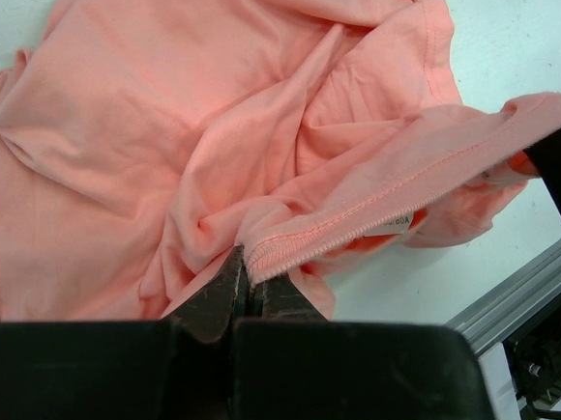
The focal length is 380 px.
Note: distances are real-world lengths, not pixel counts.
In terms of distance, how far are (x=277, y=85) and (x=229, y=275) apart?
6.39 inches

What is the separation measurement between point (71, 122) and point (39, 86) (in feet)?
0.07

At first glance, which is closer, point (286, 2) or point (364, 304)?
point (286, 2)

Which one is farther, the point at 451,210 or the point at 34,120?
the point at 451,210

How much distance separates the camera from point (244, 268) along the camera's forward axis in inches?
4.66

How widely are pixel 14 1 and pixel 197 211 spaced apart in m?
0.15

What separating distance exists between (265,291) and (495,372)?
13.95 inches

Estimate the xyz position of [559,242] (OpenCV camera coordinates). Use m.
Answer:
(0.286, 0.034, 0.391)

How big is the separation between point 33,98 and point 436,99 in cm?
27.2

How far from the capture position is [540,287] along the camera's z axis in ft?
1.25

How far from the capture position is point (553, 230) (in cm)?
38.6

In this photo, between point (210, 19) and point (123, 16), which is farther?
point (210, 19)

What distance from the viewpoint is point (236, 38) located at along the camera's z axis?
0.23 metres

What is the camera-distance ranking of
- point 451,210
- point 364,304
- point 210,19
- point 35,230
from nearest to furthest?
point 35,230 → point 210,19 → point 451,210 → point 364,304

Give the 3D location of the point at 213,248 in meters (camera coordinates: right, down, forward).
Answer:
(-0.036, 0.021, 0.204)

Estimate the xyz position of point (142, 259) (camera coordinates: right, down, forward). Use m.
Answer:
(-0.080, 0.029, 0.219)

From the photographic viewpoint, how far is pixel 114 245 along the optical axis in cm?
21.8

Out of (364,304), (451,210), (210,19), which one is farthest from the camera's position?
(364,304)

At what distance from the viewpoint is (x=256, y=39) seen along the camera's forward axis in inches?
9.37

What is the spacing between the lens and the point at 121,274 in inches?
8.46

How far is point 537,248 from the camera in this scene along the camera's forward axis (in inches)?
14.80

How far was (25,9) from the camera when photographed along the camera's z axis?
19.9cm

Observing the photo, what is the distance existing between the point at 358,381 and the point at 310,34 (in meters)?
0.27
